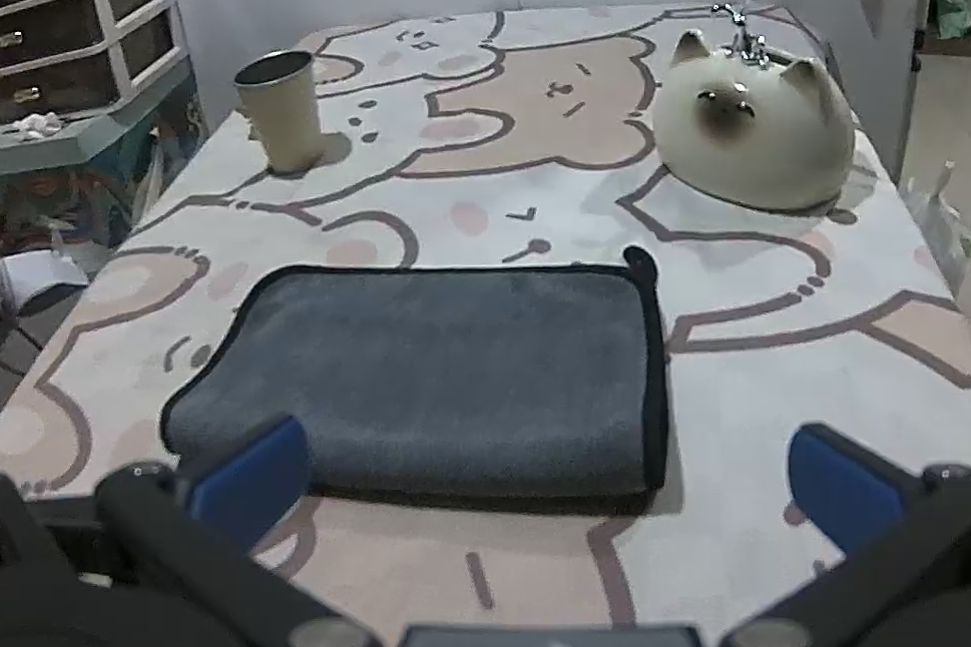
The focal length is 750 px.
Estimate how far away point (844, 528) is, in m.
0.11
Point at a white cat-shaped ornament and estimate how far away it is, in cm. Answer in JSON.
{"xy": [759, 127], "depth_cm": 55.5}
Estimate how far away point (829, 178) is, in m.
0.57
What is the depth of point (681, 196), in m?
0.61
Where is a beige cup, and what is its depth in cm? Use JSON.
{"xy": [275, 87], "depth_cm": 64.8}
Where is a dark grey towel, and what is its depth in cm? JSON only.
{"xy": [513, 381], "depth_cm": 44.8}
